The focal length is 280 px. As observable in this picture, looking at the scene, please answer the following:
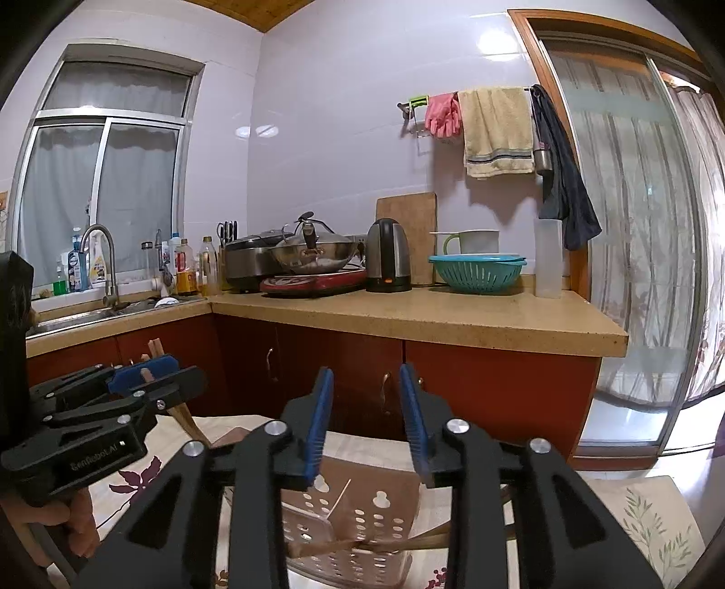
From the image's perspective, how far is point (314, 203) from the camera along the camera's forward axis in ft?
4.239

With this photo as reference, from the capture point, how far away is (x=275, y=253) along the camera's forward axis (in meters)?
0.898

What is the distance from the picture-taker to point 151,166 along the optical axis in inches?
45.46

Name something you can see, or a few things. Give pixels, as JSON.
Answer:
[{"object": "chopstick", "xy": [435, 539]}]

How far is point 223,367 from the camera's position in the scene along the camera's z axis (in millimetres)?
928

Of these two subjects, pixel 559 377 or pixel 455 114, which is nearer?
pixel 559 377

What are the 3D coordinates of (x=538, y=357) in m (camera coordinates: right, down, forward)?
(0.283, 0.085, 0.386)

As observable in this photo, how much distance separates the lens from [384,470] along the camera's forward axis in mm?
186

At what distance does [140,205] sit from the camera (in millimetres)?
1149

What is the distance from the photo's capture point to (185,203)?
4.047ft

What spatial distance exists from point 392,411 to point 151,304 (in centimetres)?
97.9

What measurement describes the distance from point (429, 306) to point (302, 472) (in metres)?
0.563

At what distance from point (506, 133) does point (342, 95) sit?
33.54 inches

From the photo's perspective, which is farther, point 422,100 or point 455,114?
point 422,100

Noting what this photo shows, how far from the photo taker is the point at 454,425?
8.0cm

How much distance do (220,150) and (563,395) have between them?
6.353ft

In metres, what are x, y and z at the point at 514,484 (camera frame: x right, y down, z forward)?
(0.047, 0.056, 0.065)

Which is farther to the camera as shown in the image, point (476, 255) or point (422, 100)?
point (422, 100)
